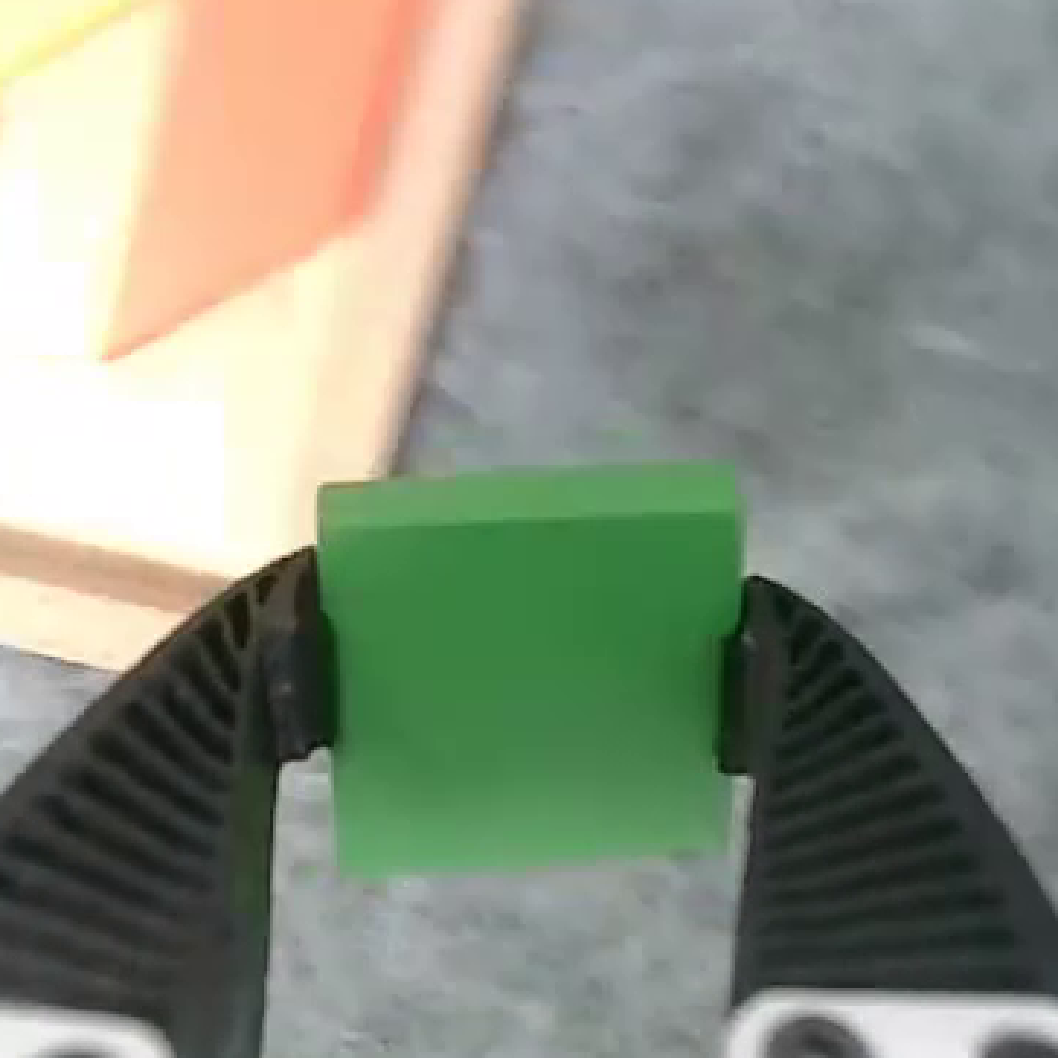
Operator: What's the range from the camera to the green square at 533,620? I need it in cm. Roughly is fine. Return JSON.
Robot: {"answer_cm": 12}
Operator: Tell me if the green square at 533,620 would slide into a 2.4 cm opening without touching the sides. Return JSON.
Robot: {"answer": false}
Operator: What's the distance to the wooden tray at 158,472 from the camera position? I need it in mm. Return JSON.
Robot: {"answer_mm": 175}
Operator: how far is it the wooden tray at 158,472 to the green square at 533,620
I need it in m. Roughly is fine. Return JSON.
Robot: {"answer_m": 0.07}
